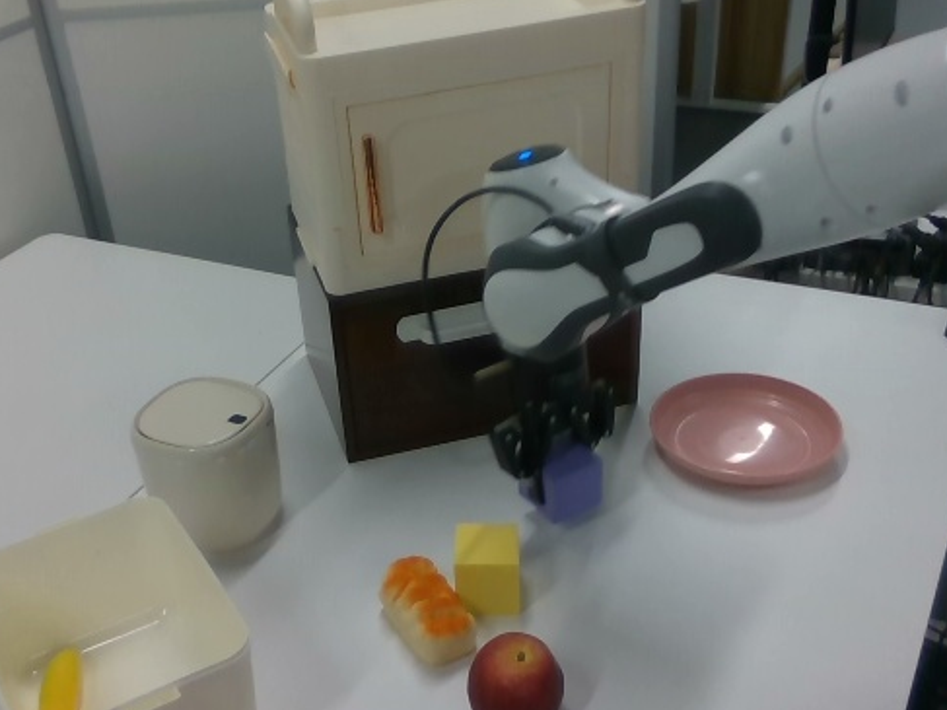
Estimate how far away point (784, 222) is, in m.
0.777
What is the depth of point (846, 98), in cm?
73.0
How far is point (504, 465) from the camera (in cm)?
115.4
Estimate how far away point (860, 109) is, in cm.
72.0
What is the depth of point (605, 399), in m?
1.161
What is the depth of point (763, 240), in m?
0.787
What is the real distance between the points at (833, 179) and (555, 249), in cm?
21.6
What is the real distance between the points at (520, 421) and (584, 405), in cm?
7.2
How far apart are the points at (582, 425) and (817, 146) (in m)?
0.454
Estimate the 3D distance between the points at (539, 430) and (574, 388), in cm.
6.1
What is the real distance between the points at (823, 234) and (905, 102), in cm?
10.7
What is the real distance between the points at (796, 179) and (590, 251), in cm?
15.7
